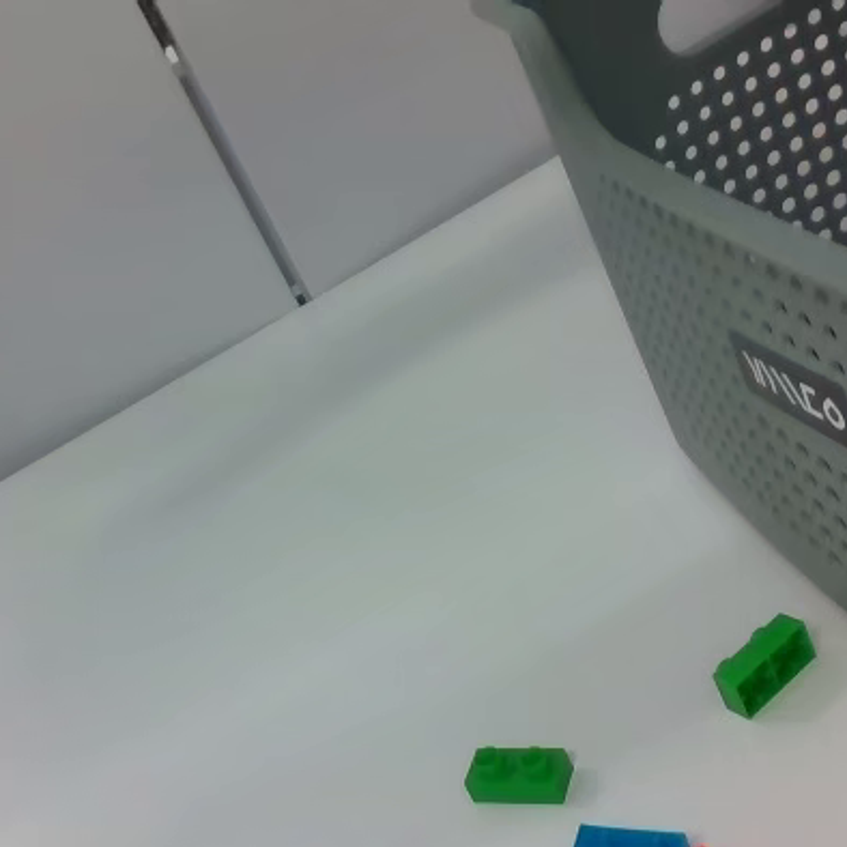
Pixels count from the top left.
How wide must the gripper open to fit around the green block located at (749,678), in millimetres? 18 millimetres
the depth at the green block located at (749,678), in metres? 0.401 metres
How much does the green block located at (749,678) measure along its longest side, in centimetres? 3.4 centimetres
